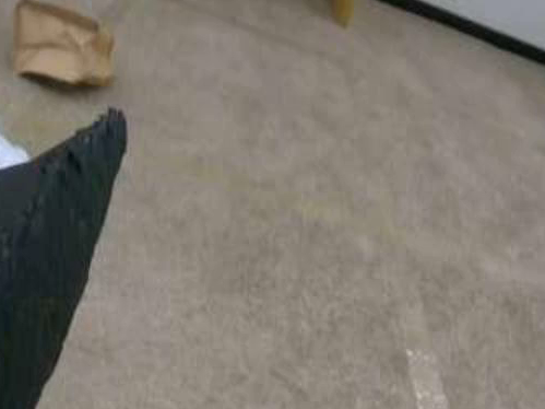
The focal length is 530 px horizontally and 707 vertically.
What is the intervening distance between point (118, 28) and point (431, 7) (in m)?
1.38

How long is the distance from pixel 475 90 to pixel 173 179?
3.616ft

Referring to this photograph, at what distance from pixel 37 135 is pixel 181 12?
0.60 m

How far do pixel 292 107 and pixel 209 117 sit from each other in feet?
0.67

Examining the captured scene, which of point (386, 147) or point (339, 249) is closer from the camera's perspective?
point (339, 249)

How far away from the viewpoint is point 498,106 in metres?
1.51

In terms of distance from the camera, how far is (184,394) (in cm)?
52.6

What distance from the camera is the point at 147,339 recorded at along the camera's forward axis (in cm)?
55.9

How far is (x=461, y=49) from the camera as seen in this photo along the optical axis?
6.067 ft

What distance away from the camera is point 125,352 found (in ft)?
1.77

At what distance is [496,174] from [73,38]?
869 mm

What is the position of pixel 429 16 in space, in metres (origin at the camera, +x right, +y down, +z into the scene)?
(0.629, -0.561, 2.054)

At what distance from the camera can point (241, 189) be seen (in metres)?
0.80

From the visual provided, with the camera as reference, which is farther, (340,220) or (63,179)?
(340,220)

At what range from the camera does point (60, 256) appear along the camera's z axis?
3.50 inches

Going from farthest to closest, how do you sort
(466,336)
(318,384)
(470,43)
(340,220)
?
(470,43), (340,220), (466,336), (318,384)

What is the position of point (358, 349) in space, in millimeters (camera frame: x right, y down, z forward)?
(102, 125, 636)

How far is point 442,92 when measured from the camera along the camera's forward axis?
143.1cm

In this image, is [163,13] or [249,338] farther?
[163,13]

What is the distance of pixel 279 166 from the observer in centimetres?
88.5

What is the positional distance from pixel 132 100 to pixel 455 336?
574 millimetres

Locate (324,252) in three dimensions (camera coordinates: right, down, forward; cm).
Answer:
(7.4, 4.8, 75.2)

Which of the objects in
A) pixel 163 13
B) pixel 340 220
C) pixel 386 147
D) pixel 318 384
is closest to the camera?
pixel 318 384
